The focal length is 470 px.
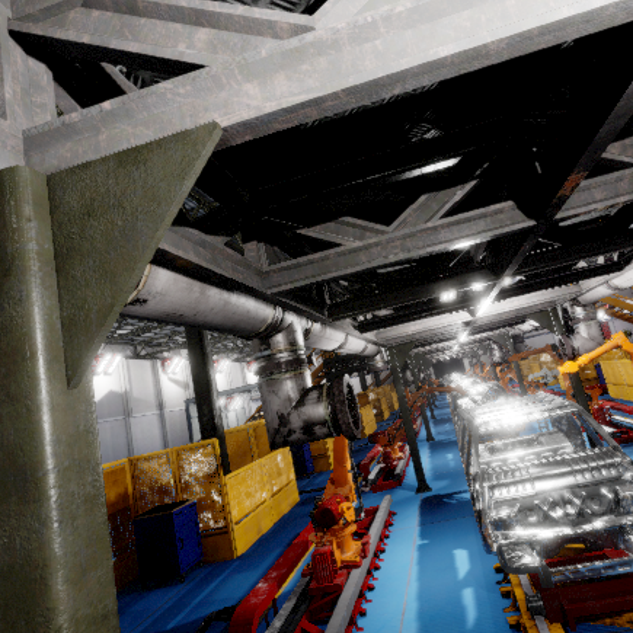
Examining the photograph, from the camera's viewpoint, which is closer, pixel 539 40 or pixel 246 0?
pixel 539 40

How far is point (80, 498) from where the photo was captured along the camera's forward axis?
1256 mm

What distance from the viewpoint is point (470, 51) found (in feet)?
3.80

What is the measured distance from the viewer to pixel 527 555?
434cm

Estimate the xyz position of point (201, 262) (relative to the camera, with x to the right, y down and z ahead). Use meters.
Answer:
(-0.59, -0.29, 2.46)

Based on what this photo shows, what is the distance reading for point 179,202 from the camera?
1295 mm

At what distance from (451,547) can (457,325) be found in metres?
5.09

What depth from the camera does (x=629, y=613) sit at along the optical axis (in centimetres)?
405

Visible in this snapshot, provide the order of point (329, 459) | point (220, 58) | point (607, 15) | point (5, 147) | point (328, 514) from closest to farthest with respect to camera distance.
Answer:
point (607, 15) → point (220, 58) → point (5, 147) → point (328, 514) → point (329, 459)

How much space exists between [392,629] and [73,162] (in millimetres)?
5620

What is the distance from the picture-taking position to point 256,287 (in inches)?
125

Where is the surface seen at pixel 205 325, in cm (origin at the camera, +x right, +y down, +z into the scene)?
(-72, 5, 317)

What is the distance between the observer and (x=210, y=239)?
2.63 meters

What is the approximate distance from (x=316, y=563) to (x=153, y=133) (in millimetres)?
5786

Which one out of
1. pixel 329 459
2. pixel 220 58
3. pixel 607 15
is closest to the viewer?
pixel 607 15

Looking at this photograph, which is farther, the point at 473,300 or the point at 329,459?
the point at 329,459

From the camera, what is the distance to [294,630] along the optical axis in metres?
5.19

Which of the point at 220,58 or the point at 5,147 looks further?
the point at 5,147

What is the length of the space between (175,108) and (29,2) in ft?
2.35

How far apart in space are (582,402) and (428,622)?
6839 millimetres

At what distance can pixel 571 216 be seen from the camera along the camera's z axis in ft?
9.55

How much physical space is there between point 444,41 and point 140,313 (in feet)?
6.41

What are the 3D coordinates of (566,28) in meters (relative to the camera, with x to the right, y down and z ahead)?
(0.65, -0.75, 1.13)
